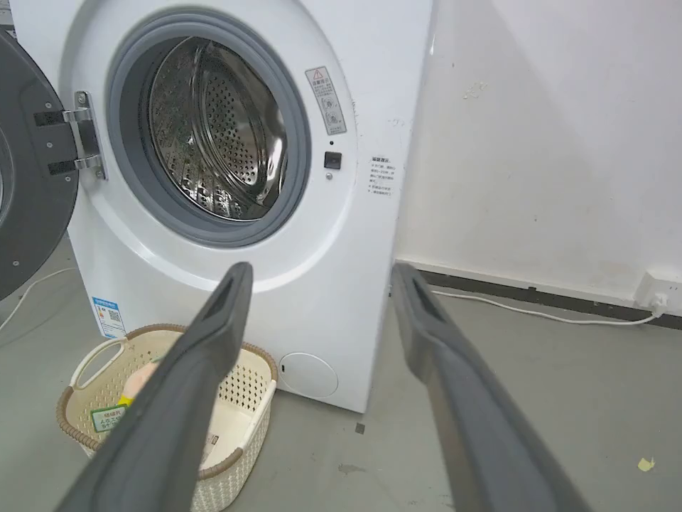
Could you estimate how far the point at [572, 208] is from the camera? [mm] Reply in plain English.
The point at [572, 208] has a depth from the camera of 919 millimeters.

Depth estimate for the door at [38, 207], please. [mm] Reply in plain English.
The door at [38, 207] lies at roughly 493 millimeters from the camera.

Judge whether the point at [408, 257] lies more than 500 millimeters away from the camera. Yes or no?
Yes

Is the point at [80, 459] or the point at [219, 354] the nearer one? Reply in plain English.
For the point at [80, 459] versus the point at [219, 354], closer to the camera is the point at [219, 354].

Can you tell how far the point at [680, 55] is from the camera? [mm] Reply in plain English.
The image puts the point at [680, 55] at a depth of 728 millimeters.

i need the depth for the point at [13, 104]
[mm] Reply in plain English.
The estimated depth of the point at [13, 104] from the camera is 428 millimeters.

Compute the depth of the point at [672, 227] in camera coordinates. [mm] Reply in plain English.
The point at [672, 227] is at a depth of 886 millimeters.

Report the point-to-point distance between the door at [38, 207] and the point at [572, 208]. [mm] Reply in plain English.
From the door at [38, 207] to the point at [572, 208] it is 1132 millimeters.

